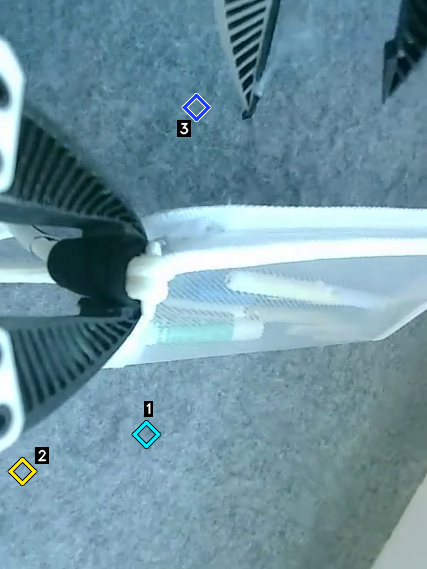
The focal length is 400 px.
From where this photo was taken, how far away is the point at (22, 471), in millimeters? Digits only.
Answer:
241
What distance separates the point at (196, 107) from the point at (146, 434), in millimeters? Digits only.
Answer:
207
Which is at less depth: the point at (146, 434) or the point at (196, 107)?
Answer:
point at (196, 107)
